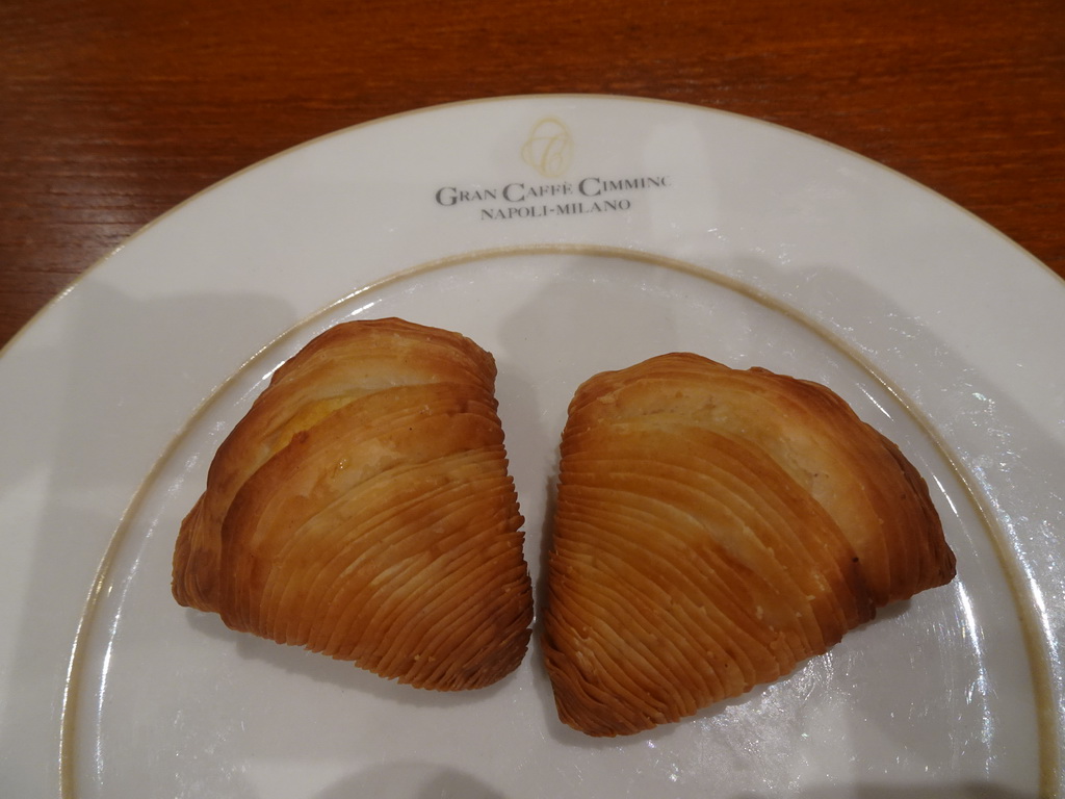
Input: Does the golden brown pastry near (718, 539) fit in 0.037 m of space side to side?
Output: no
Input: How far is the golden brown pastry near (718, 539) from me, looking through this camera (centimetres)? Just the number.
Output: 16.0
